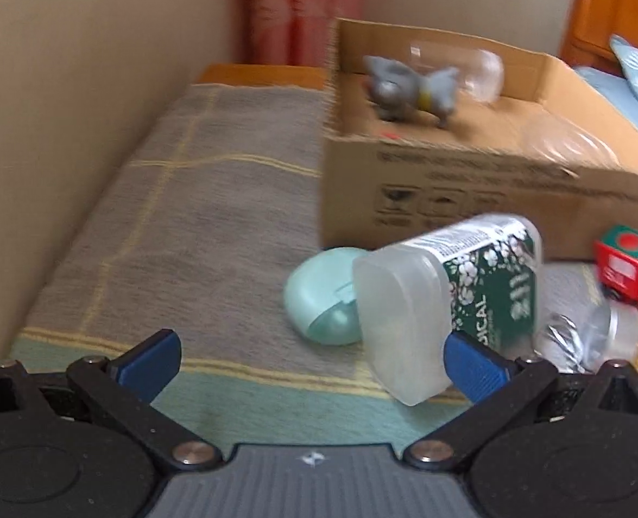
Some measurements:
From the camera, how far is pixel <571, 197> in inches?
7.7 inches
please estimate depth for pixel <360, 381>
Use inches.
7.2 inches
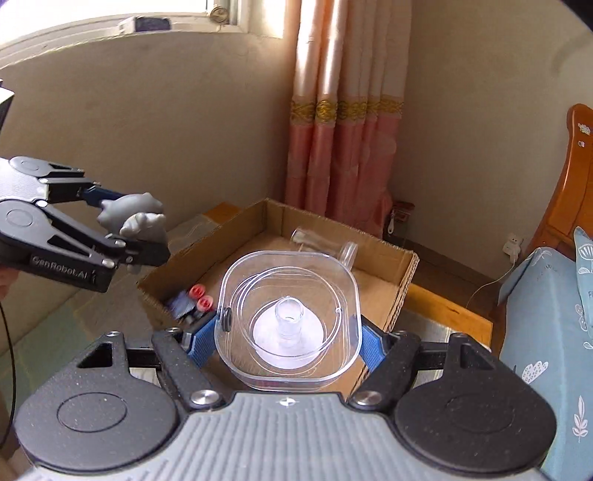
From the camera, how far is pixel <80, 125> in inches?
10.7 inches
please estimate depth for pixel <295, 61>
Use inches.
22.7 inches
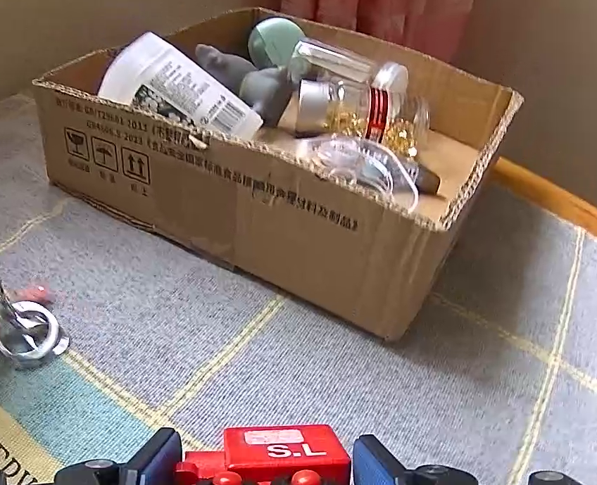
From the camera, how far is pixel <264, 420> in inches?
8.6 inches
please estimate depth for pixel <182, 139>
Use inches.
9.9 inches
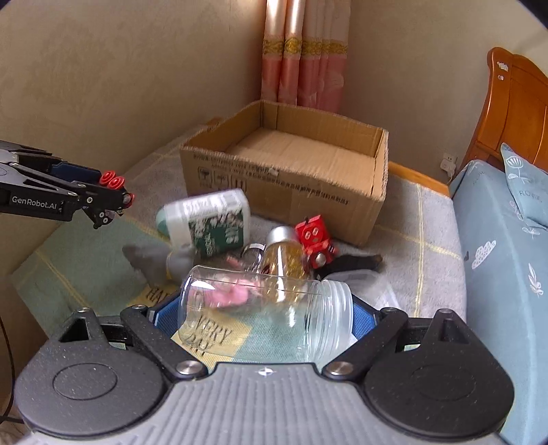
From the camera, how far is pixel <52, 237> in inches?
11.4 inches
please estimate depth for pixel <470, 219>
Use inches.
30.0 inches
